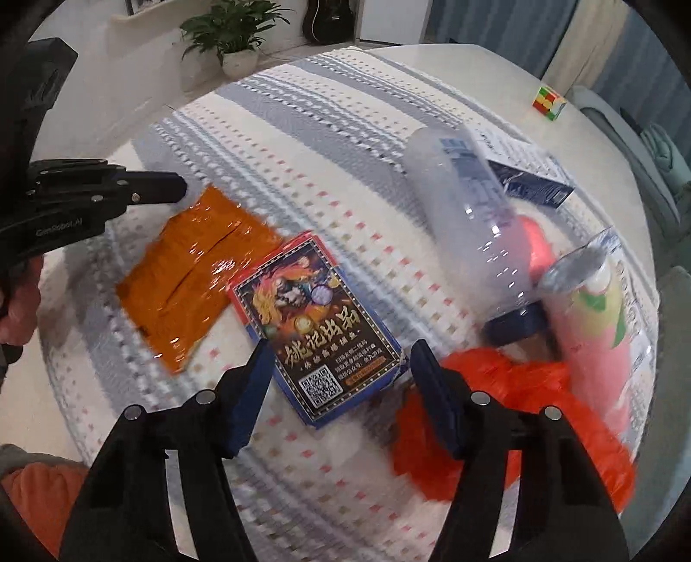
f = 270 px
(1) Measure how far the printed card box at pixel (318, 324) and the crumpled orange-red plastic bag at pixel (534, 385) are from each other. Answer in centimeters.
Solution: roughly 10.8cm
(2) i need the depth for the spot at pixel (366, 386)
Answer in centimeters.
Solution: Roughly 11.9cm.
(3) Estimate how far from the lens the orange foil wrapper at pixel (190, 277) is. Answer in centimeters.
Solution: Somewhere near 14.7cm.
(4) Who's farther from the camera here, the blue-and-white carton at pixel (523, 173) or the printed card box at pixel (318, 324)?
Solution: I'd go with the blue-and-white carton.
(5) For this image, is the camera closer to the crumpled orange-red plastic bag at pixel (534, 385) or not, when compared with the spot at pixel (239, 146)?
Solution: Yes.
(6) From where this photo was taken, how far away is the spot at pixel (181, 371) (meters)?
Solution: That's 0.129m.
